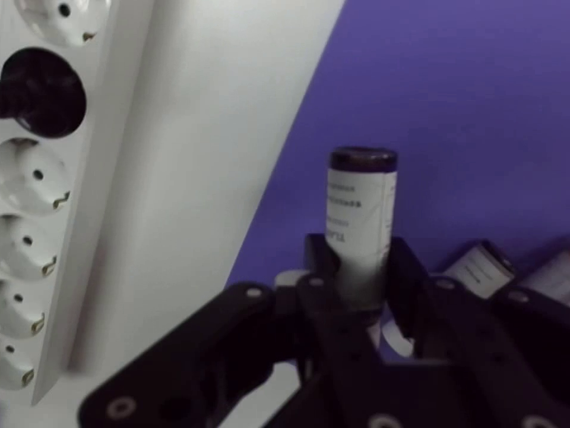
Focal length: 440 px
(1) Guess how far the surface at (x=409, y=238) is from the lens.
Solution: Looking through the camera, the surface at (x=409, y=238) is about 0.242 m away.
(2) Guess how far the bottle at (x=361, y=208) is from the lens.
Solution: Looking through the camera, the bottle at (x=361, y=208) is about 0.148 m away.
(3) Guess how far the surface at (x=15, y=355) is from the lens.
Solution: Looking through the camera, the surface at (x=15, y=355) is about 0.273 m away.
